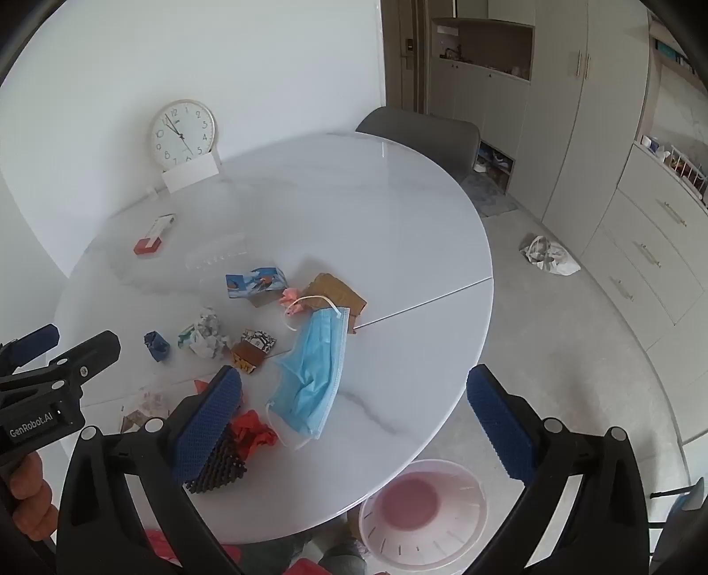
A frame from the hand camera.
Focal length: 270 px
* **z offset the spot at 447,109 from the spot at 441,234:** 152.2 cm
* **the spot at 306,470 depth estimate:** 26.7 cm
* **nearer to lens (the spot at 249,188 / the white bag near 551,257):** the spot at 249,188
* **the spot at 240,368 z-depth:** 34.7 cm
